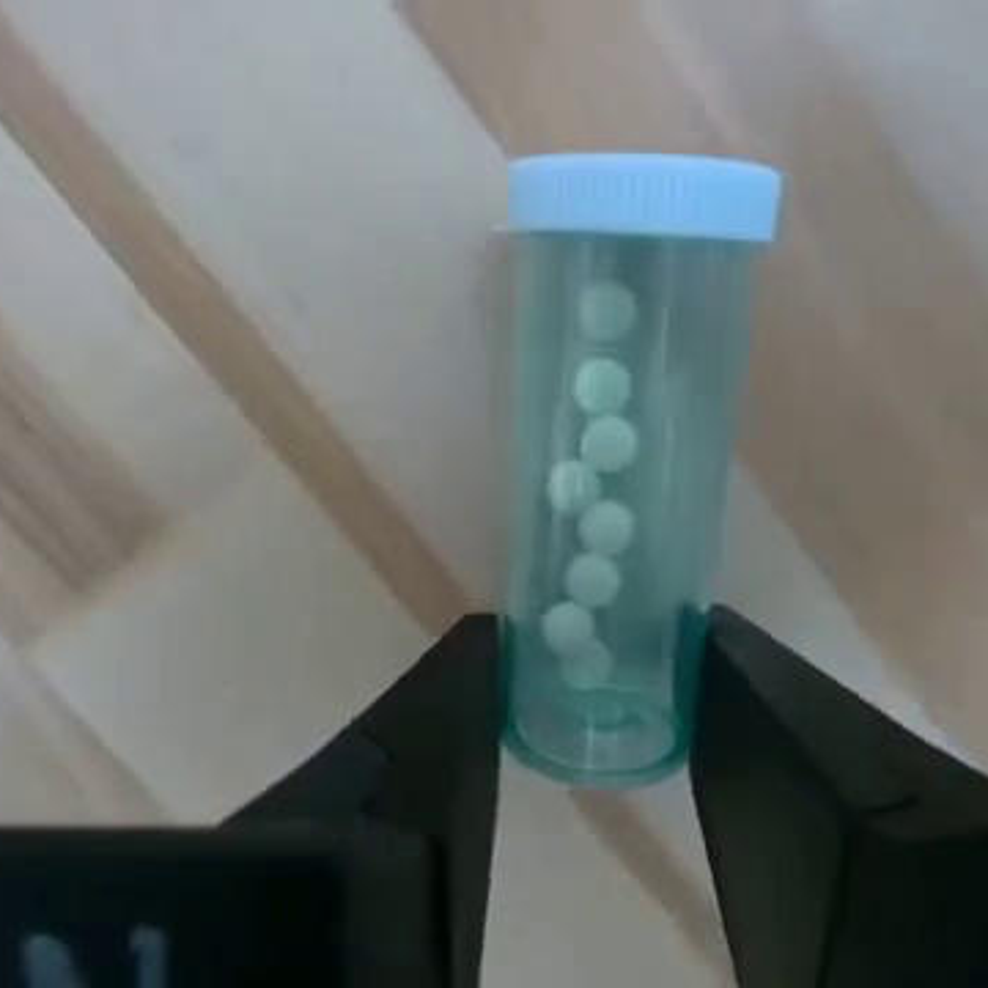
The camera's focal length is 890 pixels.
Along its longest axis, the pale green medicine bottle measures 6.3 centimeters.
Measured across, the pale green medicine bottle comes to 2.3 centimeters.
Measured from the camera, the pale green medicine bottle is 8.0 centimeters away.
